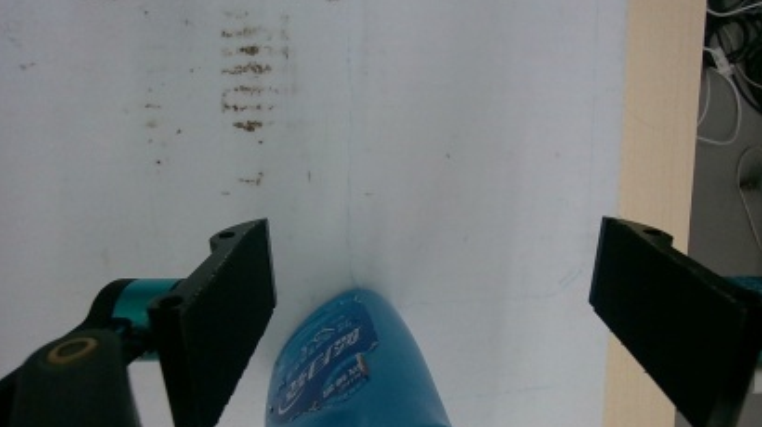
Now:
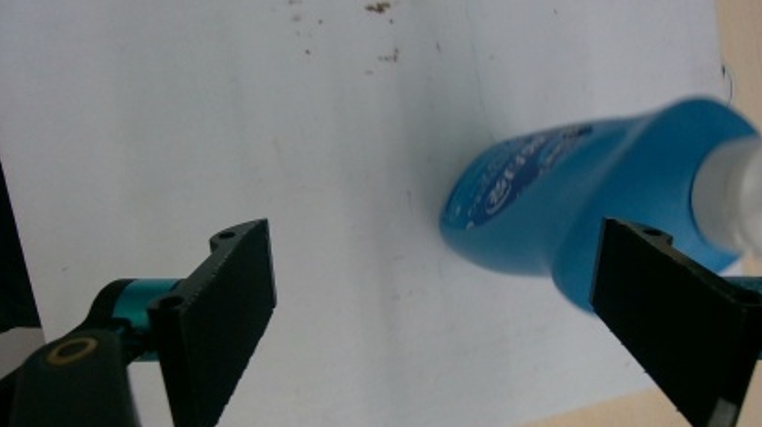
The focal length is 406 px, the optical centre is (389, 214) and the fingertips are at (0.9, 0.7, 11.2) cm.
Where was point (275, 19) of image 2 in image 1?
[126, 122]
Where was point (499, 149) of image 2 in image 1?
[345, 304]
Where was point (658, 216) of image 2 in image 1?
out of view
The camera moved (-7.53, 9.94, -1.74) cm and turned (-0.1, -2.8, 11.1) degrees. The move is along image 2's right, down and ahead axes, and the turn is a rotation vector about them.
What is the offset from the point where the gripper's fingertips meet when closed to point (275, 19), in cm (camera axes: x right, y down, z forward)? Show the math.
Match in image 1: (126, 122)
Lens distortion: small
With the camera's turn undone = (126, 122) rotated by (0.1, 2.8, -11.1) degrees = (141, 173)
Disparity in y = 173 - 19 = 154 px
Pixels from centre = 173 - 214 = -41 px
Depth = (focal length * move down - pixels from centre * move ahead) / disparity = (406 * 9.94 - (-41) * (-1.74)) / 154 = (4035.64 - 71.34) / 154 = 3964.3 / 154 = 25.7 cm
Right of the camera: about -7.3 cm
Down from the camera: about -12.6 cm
From the fingertips = (right, down, depth) - fingertips = (-7.3, -12.6, 25.7) - (0.9, 0.7, 11.2) = (-8.2, -13.3, 14.5) cm
Would the fingertips close on that exact spot? no
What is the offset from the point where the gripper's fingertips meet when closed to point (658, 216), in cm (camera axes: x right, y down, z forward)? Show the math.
Match in image 1: out of view, so can't triangulate
Depth by eye: about 12.9 cm
Right of the camera: about 8.7 cm
Down from the camera: about 0.0 cm
From the fingertips = (right, down, depth) - fingertips = (8.7, 0.0, 12.9) - (0.9, 0.7, 11.2) = (7.8, -0.7, 1.7) cm
Would the fingertips close on that exact spot? no
